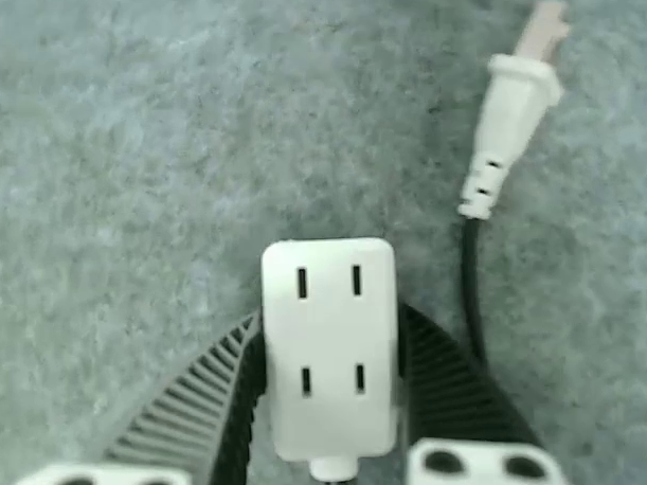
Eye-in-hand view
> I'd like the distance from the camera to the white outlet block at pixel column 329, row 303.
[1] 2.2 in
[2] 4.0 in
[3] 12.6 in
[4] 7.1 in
[2]
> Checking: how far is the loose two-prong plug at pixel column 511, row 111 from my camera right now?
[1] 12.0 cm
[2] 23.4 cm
[1]
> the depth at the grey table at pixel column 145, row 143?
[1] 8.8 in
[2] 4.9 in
[2]
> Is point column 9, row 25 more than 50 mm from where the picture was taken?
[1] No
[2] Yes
[2]
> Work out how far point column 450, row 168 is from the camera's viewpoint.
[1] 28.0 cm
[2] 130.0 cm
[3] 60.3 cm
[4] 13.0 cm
[4]
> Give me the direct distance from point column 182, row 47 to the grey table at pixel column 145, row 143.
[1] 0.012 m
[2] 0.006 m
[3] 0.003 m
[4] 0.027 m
[4]
